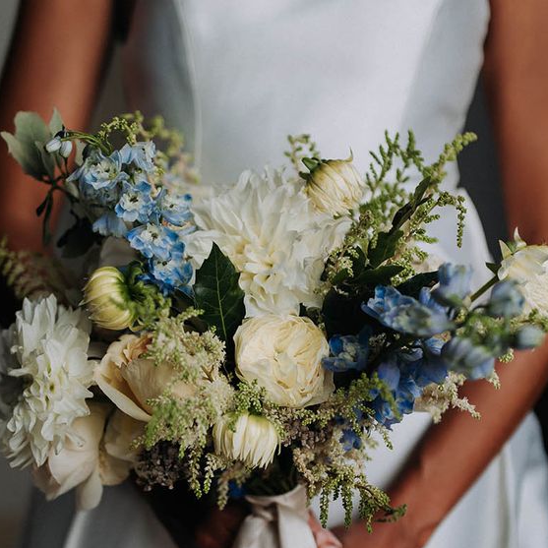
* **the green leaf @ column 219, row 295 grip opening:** 1.2 inches
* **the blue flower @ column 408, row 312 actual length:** 2.0 inches
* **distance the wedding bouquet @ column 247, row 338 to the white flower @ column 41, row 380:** 5.2 inches
